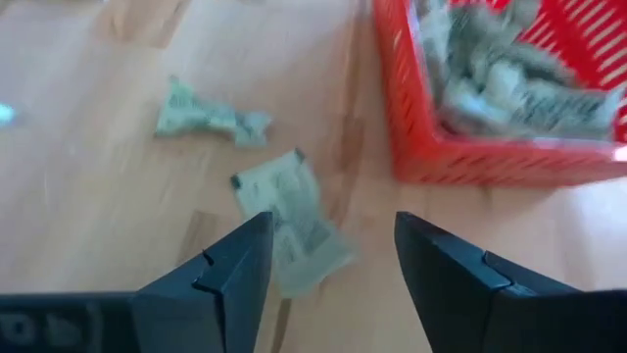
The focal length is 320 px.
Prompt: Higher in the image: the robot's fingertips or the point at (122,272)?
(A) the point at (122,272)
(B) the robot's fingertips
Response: B

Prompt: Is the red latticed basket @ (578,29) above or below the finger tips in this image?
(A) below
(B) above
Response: B

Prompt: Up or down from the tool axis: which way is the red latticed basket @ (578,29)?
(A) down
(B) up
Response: B

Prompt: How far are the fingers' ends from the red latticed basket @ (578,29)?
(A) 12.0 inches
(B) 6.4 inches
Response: B

